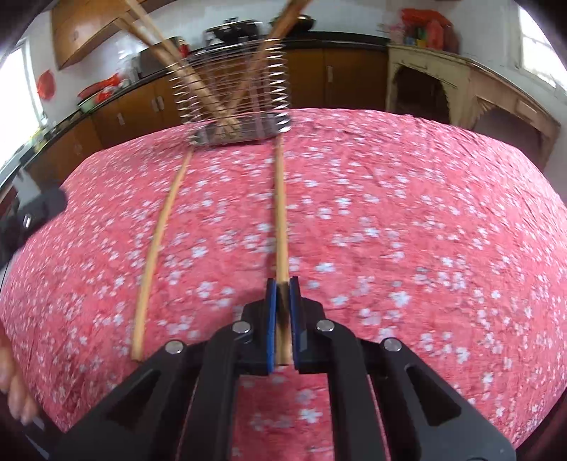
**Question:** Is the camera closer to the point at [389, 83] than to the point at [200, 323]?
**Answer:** no

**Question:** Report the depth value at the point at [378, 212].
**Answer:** Roughly 16.2 cm.

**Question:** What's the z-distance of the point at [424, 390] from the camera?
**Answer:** That's 4.3 cm.

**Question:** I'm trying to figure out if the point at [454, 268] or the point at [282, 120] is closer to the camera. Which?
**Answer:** That would be the point at [454, 268].

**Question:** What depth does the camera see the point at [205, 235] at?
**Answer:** The depth is 16.2 cm.

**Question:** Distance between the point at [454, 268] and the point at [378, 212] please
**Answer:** Best guess: 7.6 cm.

